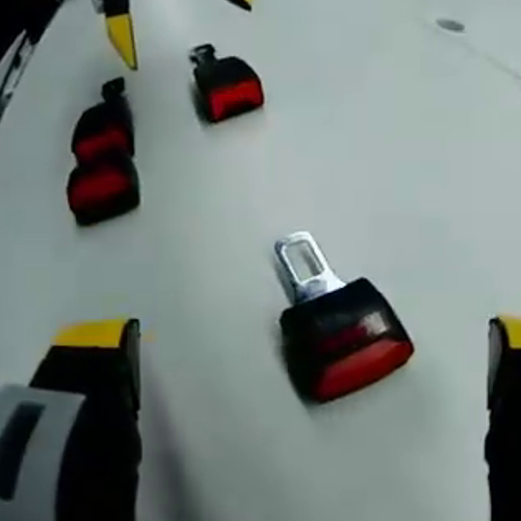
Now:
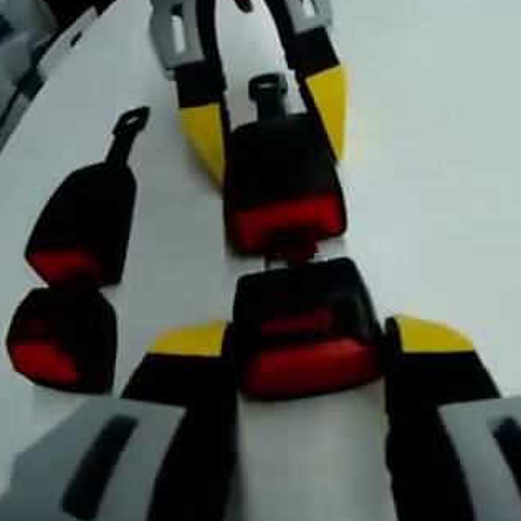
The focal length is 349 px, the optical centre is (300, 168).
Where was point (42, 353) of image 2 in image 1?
[98, 184]
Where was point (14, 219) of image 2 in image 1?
[29, 161]
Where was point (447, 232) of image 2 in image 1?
[319, 101]
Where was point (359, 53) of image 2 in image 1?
[260, 30]
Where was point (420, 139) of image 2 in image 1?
[301, 66]
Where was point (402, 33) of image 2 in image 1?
[288, 15]
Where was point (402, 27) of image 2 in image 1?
[288, 11]
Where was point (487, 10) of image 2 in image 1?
out of view
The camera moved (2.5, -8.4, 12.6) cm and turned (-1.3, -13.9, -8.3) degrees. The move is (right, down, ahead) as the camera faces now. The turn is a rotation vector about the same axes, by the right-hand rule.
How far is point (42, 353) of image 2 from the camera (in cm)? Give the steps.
In image 1: (98, 184)
Lens distortion: too large to triangulate
Estimated depth ≈ 9.6 cm
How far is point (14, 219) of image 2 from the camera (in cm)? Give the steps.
In image 1: (29, 161)
Lens distortion: too large to triangulate
Estimated depth ≈ 19.3 cm
